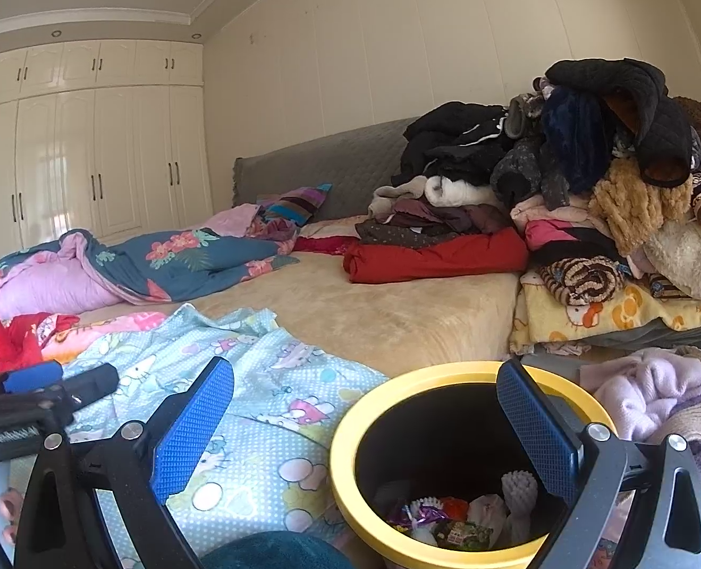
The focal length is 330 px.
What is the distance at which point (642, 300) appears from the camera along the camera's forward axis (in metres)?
0.542

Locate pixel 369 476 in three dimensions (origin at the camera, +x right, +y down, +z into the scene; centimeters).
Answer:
(1.8, 20.5, 30.5)

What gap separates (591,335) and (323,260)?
98.8 cm

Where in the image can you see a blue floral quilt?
(154, 263)

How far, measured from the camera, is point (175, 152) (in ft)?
8.749

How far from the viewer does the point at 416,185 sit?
39.57 inches

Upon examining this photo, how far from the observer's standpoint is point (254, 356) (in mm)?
498

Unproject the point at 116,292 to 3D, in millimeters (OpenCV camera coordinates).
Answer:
(-865, 38, 979)

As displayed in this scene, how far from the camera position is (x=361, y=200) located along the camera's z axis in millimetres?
1686

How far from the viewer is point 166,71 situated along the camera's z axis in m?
2.359

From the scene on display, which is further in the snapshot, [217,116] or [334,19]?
[217,116]

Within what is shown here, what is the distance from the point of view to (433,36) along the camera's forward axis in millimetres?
1385

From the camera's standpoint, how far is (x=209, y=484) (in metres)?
0.256

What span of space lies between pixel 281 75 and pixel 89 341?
2.336 metres

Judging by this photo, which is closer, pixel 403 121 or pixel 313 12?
pixel 403 121

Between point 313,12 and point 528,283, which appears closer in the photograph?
point 528,283

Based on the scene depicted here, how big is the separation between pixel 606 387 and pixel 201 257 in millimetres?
1181

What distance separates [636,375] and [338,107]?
208.6 cm
